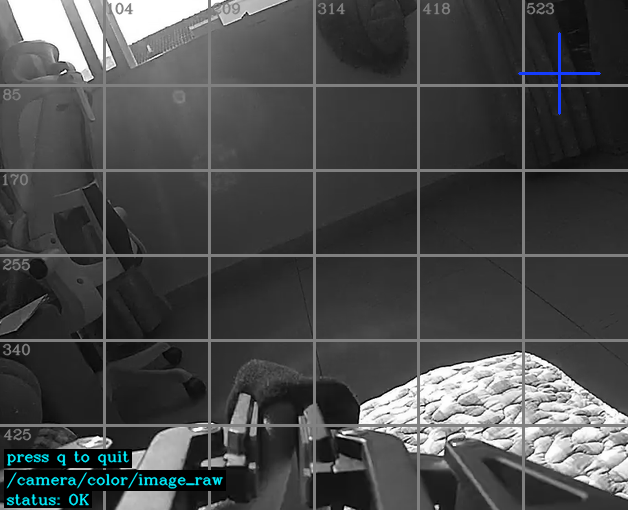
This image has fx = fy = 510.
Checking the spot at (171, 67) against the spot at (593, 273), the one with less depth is the spot at (593, 273).
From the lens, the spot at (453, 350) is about 3.9 feet away.
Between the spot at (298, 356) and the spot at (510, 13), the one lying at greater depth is the spot at (510, 13).
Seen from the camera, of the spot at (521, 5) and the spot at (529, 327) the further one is the spot at (521, 5).
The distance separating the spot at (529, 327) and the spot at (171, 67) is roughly 5.7 feet.
